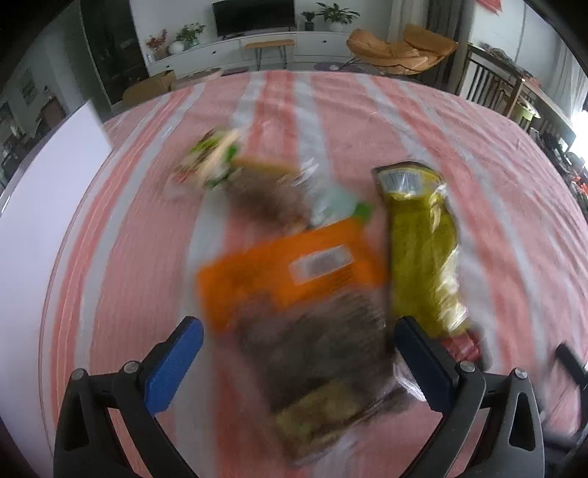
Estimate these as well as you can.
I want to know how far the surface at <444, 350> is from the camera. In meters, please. ~0.070 m
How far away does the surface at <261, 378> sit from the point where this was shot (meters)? ~0.101 m
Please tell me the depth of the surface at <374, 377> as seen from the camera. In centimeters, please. ~8.9 cm
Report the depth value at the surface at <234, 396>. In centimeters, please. ~10.4 cm
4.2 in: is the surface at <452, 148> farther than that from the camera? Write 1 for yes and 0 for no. 1
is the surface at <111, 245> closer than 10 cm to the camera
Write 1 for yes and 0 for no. 0
